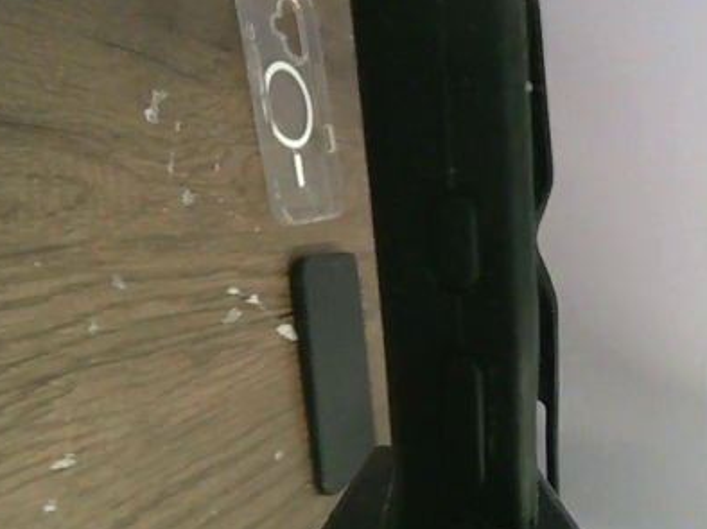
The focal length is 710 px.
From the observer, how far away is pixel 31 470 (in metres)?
0.275

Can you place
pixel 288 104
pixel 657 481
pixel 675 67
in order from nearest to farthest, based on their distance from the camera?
pixel 288 104 < pixel 675 67 < pixel 657 481

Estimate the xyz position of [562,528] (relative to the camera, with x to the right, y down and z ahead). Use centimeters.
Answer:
(2.0, 2.5, 6.7)

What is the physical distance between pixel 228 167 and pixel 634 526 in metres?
0.673

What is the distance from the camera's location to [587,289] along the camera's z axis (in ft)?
2.610

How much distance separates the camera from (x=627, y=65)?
2.471ft

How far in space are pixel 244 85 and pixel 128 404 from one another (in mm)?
195

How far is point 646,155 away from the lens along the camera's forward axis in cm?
75.3

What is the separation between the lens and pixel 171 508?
0.333 metres

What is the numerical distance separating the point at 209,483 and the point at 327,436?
0.100 metres

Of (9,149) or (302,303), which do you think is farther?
(302,303)

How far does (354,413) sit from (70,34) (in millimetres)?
280

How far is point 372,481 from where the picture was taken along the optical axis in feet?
0.265

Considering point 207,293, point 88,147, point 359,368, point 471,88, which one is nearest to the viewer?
point 471,88

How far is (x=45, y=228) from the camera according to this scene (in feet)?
0.954

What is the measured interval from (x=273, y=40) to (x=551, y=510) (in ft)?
1.370

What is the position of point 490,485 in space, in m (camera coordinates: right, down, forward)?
(0.011, 0.018, 0.057)

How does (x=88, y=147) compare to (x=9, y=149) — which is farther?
(x=88, y=147)

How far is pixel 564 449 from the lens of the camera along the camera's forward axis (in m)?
0.829

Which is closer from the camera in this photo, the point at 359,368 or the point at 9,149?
the point at 9,149

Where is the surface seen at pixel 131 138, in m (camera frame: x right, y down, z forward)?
(-0.101, -0.058, 0.334)

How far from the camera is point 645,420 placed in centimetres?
78.2

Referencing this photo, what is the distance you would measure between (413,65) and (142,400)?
301mm
